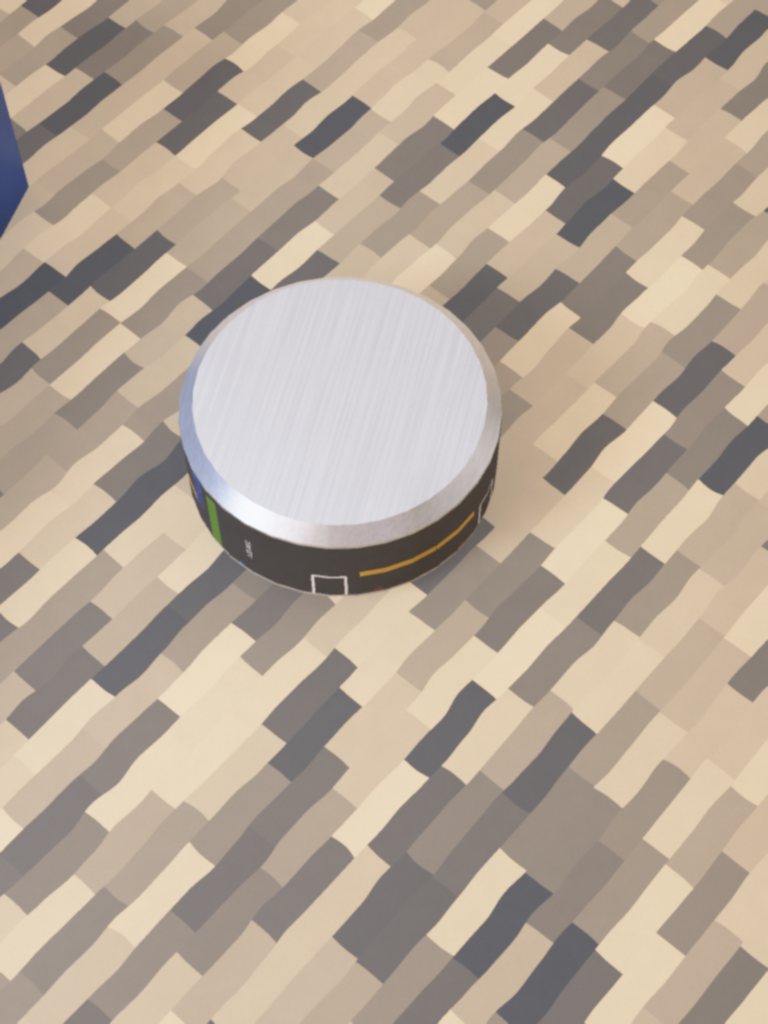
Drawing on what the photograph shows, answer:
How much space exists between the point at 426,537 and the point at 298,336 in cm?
6.6

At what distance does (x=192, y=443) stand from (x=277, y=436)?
22mm

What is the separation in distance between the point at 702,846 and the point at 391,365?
0.480 feet

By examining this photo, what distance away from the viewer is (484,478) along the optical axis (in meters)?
0.450

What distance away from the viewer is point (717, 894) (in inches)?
16.60

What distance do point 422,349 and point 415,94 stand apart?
0.129m

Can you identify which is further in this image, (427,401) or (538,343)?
(538,343)

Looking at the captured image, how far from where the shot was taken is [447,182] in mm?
535

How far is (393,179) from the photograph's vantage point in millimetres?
535

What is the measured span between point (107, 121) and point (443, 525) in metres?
0.193

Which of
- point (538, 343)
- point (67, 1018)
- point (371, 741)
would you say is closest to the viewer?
point (67, 1018)

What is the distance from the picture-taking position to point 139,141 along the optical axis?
0.544m

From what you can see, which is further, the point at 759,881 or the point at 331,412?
the point at 331,412

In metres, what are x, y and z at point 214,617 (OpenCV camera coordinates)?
(-0.045, 0.028, 0.460)

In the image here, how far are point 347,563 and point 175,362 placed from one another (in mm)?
96

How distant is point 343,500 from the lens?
43.7cm

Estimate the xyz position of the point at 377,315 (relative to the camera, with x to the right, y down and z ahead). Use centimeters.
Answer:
(-0.2, -5.3, 46.6)

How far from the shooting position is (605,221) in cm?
52.7

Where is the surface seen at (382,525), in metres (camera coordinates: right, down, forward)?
(0.000, 0.003, 0.435)

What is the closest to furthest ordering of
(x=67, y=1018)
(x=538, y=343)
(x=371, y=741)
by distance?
(x=67, y=1018), (x=371, y=741), (x=538, y=343)

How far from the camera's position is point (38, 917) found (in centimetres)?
41.9

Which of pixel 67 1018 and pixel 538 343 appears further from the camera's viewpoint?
pixel 538 343

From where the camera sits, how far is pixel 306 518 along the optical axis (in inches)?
17.11
